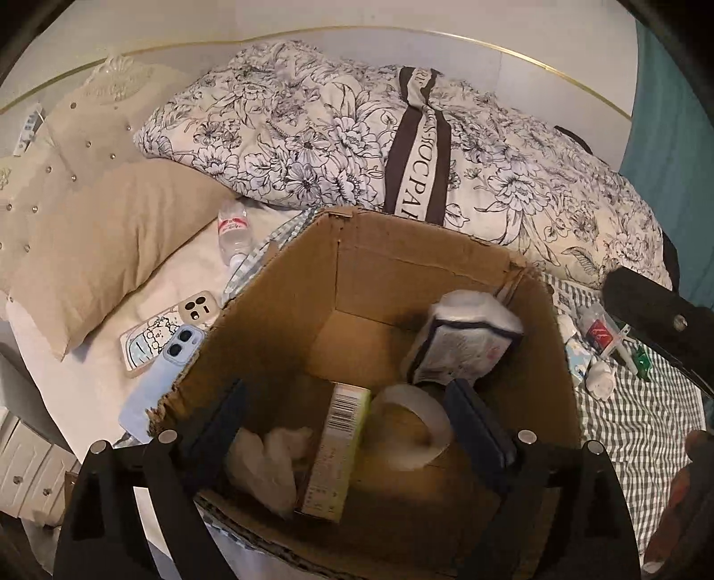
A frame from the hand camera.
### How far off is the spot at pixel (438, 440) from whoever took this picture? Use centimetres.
Approx. 23.6 centimetres

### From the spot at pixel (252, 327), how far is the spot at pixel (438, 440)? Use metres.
Approx. 0.202 metres

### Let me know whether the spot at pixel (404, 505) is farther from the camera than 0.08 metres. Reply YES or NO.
YES

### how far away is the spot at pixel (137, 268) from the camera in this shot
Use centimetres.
Approx. 35.4 centimetres

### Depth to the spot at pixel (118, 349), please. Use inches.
Approx. 11.2 inches

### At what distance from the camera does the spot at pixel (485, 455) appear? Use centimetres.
Approx. 6.7 centimetres

